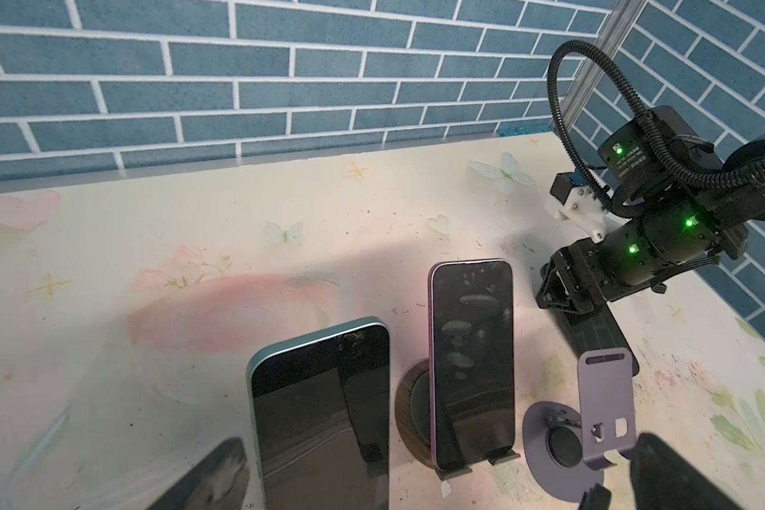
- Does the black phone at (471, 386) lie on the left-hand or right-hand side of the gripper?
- right
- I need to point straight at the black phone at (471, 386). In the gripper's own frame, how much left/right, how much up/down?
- right by 1.0 inches, down by 5.9 inches
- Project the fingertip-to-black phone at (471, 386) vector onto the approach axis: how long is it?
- 5.7 inches
